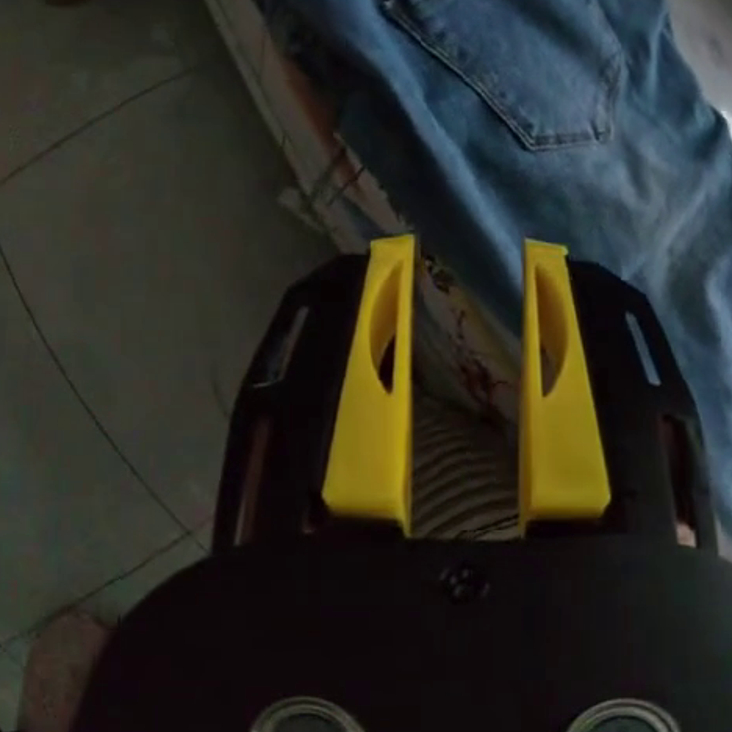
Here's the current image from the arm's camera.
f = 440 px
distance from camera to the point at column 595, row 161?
278 mm
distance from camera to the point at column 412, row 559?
59 mm
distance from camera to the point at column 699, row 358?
366 mm
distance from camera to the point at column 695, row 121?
306 mm
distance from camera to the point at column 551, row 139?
263 mm
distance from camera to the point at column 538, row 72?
250 mm
